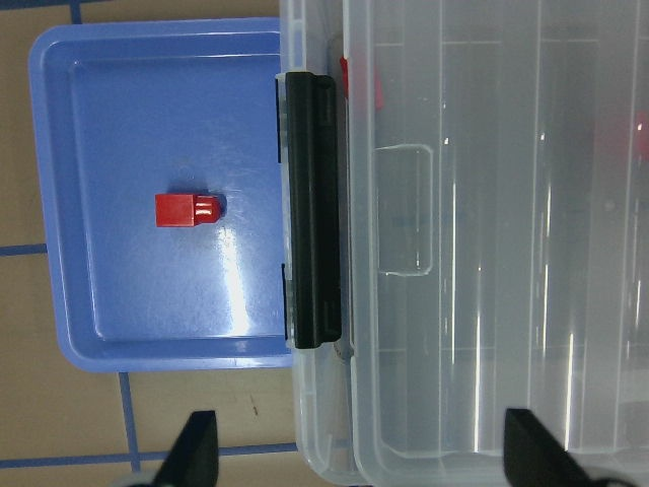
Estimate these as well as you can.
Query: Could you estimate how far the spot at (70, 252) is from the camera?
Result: around 18.3 in
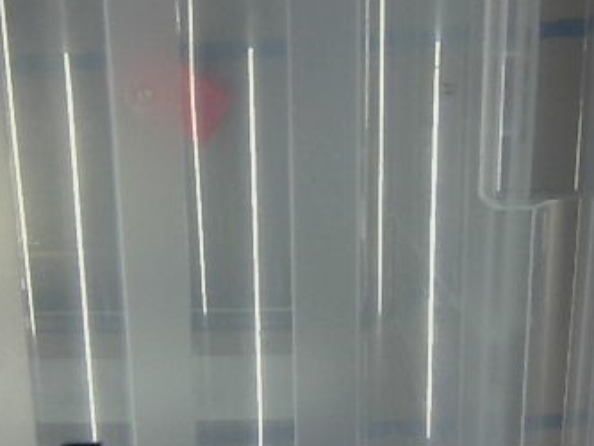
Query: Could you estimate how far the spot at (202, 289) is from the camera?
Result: around 13.2 in
